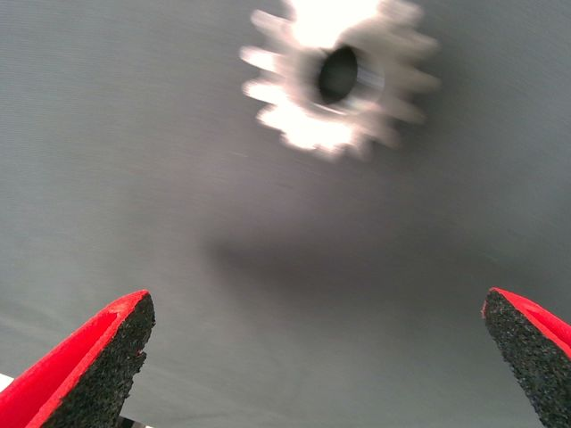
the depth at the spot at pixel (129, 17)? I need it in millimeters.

Maybe 102 millimeters.

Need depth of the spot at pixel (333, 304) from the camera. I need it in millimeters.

150 millimeters.

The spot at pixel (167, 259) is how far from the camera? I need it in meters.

About 0.148 meters.

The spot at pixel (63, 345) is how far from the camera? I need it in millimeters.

Maybe 71 millimeters.

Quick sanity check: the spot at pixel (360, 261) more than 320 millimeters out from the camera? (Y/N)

N

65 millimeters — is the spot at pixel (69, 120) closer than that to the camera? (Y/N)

N

